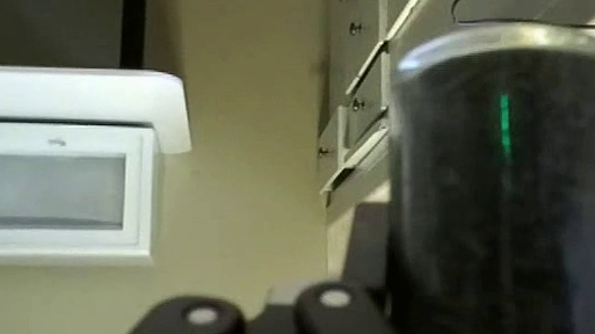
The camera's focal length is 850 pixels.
When the small dark bottle located at (522, 213) and the point at (189, 16) are compared by distance to the camera, the closer is the small dark bottle located at (522, 213).
In camera coordinates, the point at (172, 92) has a depth of 1.7 m.
Of the point at (212, 180) and the point at (176, 306), the one nearer the lens is the point at (176, 306).
The range from the camera to the point at (85, 14) is 2.1 m.
Of the point at (267, 147) and the point at (572, 320), the one with the larger depth is the point at (267, 147).
